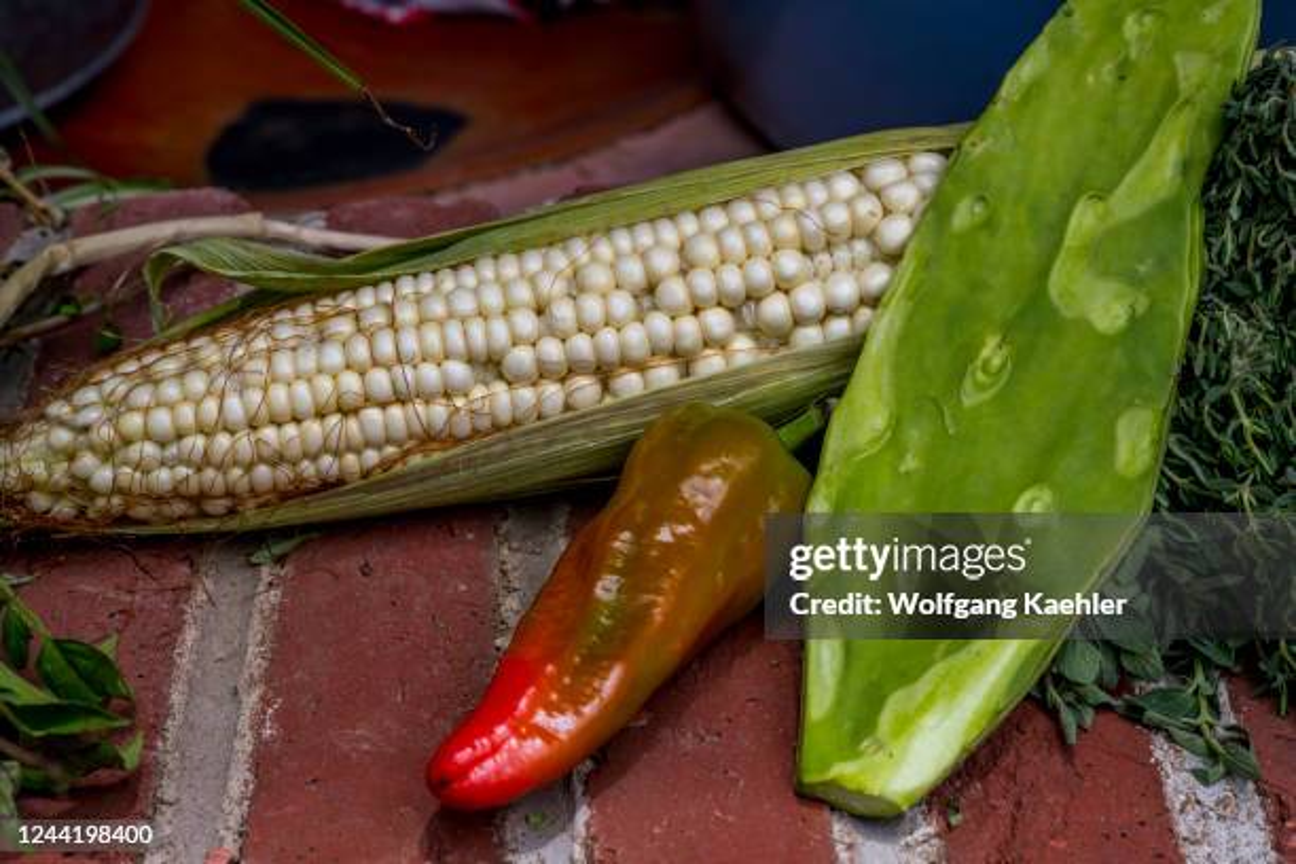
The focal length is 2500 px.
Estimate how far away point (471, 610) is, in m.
0.624
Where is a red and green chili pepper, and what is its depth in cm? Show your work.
Position in the image: (627, 604)
Endpoints: (458, 807), (767, 426)
Span in pixels = √((767 - 458)² + (807 - 426)²) = 491 px
True span ≈ 11.5 cm
Distance = focal length × true span / span in pixels = 2500 × 11.5 / 491 = 58.6 cm
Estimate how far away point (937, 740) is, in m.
0.572
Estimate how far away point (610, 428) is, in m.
0.637
